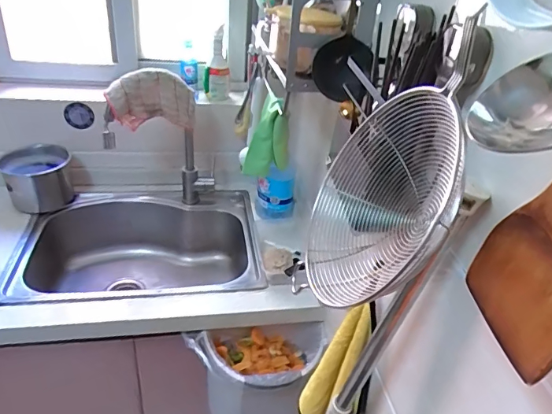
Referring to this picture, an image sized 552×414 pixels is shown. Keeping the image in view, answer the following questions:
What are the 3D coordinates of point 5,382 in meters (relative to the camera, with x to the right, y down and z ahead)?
(-0.624, 0.405, 1.030)

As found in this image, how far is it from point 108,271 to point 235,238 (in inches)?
15.05

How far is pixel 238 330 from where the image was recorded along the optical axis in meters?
1.010

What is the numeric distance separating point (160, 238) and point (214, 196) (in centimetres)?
20.8

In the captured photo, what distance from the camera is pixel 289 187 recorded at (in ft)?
3.821

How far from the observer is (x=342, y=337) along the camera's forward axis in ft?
2.455

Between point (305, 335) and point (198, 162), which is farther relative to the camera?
point (198, 162)

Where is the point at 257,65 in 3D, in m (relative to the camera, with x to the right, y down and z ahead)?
(-0.045, -0.334, 1.034)

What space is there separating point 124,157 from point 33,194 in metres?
0.253

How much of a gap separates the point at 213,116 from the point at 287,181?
0.300m

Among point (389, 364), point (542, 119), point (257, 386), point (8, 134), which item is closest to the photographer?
point (542, 119)

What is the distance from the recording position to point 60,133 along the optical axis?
1.193 meters

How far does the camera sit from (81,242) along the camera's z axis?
1.275 metres

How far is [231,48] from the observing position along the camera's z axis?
4.114 ft

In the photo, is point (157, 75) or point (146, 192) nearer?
point (157, 75)

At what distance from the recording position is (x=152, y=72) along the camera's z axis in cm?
101.7

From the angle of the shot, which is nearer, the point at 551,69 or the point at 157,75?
the point at 551,69

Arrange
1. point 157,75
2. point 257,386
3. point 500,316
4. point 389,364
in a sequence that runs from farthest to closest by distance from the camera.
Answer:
point 157,75 → point 257,386 → point 389,364 → point 500,316

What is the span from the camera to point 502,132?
20.8 cm

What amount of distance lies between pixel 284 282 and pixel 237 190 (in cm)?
40.4

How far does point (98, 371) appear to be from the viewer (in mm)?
1058

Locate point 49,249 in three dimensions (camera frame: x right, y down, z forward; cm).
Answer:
(-63.1, 11.7, 123.5)

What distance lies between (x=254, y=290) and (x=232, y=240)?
0.303m
